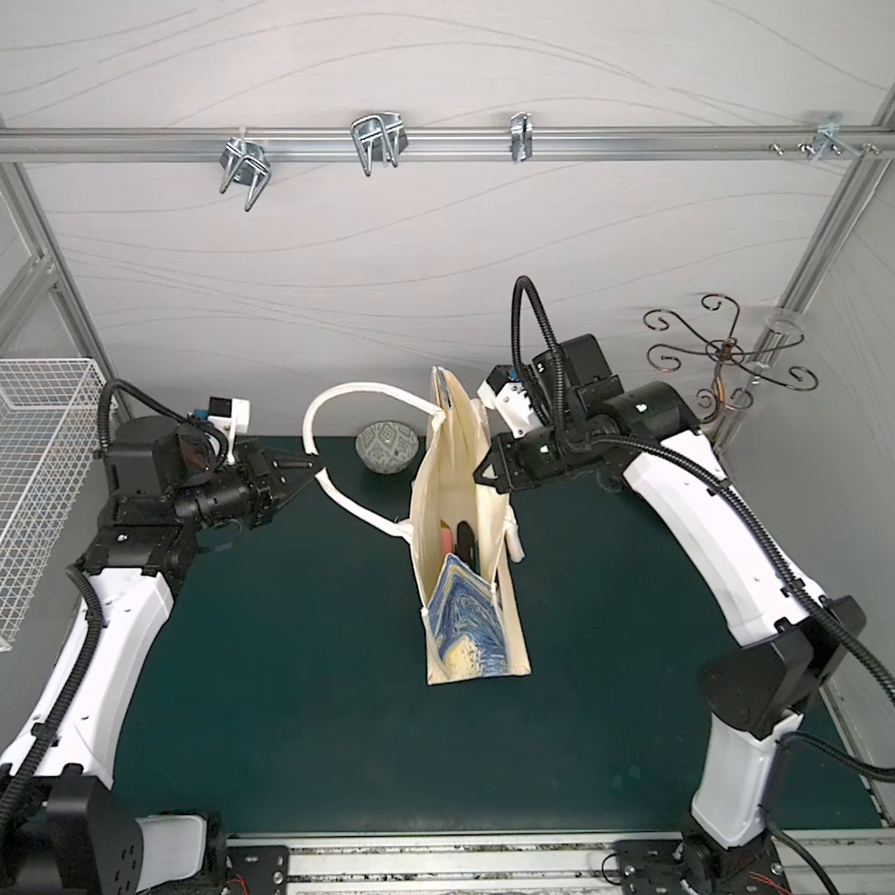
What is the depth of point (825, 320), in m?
0.958
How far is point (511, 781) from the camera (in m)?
0.827
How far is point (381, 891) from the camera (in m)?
0.744
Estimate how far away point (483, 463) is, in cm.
75.9
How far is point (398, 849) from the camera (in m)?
0.782
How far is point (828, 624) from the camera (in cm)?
46.1
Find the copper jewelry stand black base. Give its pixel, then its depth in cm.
(730, 350), 91.2 cm
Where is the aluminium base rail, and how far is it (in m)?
(858, 870), 0.772 m
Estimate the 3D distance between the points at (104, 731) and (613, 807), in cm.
66.3
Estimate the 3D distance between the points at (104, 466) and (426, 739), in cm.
56.9
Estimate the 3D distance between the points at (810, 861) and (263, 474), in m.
0.767
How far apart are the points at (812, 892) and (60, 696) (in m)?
0.877
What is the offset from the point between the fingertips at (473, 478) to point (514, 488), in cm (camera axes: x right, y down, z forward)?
3.4, 1.4, -10.6
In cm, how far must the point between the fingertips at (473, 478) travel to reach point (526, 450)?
12.2
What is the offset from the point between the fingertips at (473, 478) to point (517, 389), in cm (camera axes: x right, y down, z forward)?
4.3, -10.0, -7.9
